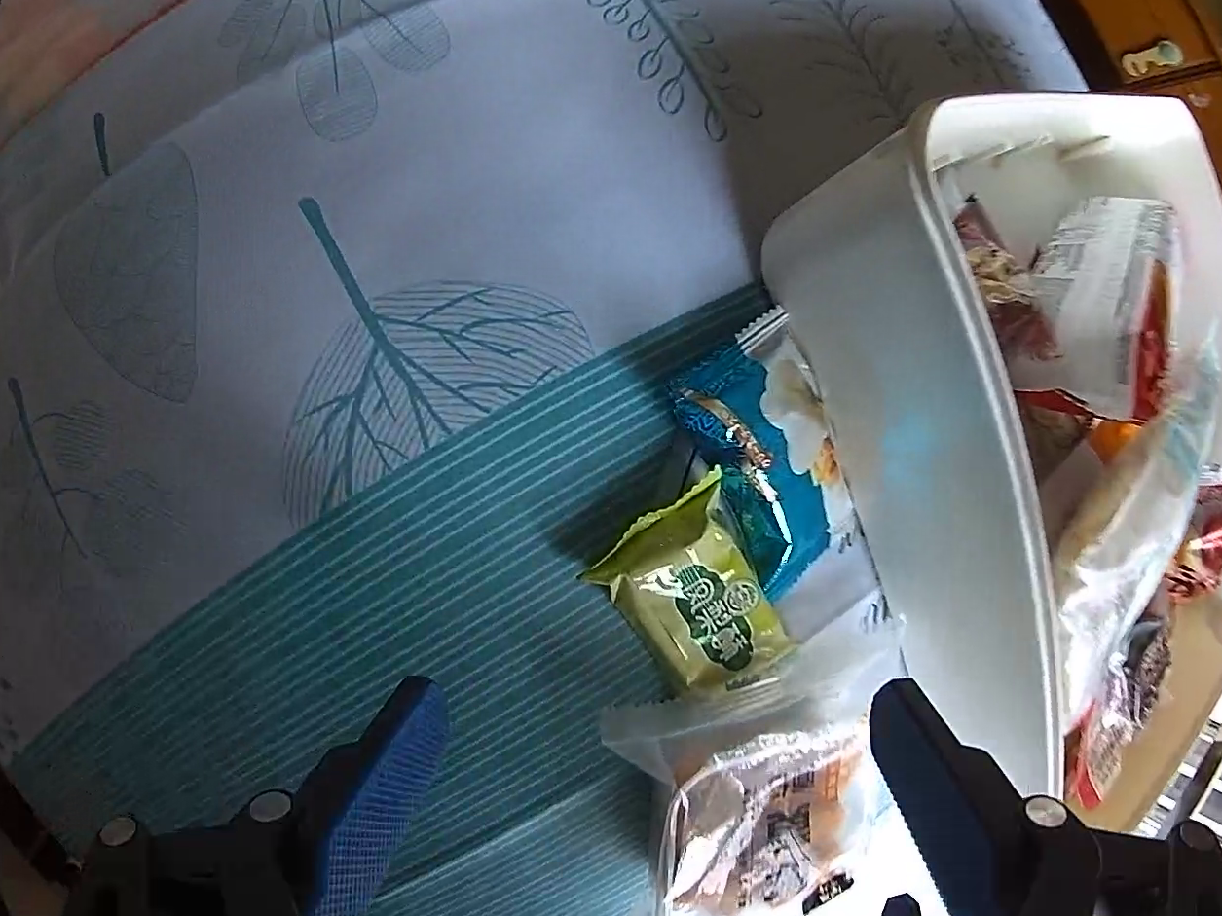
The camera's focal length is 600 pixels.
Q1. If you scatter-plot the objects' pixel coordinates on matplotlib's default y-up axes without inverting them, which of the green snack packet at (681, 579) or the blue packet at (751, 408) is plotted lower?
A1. the blue packet

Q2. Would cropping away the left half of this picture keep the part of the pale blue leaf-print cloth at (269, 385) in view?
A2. no

